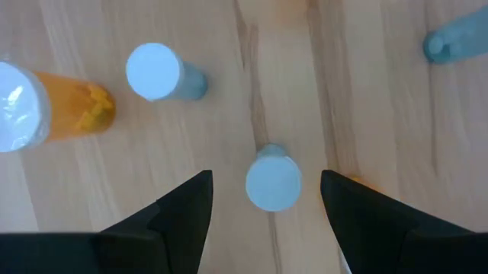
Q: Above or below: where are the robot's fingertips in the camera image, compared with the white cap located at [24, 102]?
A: below
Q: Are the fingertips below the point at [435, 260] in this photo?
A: no
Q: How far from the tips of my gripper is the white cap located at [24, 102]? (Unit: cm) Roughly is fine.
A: 12
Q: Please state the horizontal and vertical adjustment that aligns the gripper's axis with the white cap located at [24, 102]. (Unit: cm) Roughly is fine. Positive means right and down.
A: -12, -3
